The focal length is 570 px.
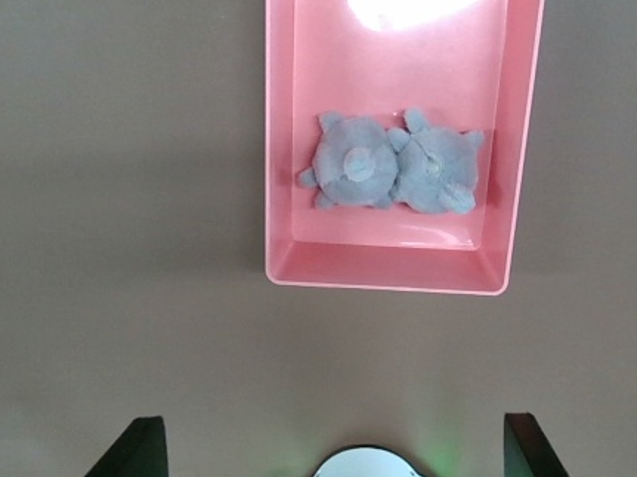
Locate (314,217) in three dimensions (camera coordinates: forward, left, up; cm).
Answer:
(66.0, 0.4, 2.4)

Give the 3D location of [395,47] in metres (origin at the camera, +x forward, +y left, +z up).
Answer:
(0.586, -0.081, 0.200)

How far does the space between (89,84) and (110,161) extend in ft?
0.279

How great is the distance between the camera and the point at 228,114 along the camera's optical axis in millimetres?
628

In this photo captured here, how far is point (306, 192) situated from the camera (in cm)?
65.2

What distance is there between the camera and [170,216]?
674 millimetres

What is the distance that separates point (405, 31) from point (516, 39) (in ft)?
0.373

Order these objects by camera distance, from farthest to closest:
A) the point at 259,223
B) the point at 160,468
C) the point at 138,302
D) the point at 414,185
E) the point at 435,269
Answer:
the point at 138,302 > the point at 259,223 > the point at 435,269 > the point at 414,185 > the point at 160,468

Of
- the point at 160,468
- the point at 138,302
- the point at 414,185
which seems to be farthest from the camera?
the point at 138,302

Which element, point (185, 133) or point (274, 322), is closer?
point (185, 133)

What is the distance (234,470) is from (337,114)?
49.8 cm

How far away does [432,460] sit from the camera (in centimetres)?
75.1

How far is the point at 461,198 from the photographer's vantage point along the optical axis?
1.764ft

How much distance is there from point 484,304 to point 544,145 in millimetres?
200

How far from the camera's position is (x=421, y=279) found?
588mm

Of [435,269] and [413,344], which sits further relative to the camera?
[413,344]

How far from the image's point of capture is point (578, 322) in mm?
666

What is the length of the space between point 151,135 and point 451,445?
20.97 inches

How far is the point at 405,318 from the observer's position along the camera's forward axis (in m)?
0.687

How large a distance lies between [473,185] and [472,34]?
15.7cm

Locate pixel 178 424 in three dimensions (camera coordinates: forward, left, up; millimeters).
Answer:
(771, 180, -242)

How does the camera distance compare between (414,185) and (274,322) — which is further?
(274,322)

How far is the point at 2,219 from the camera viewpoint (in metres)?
0.698
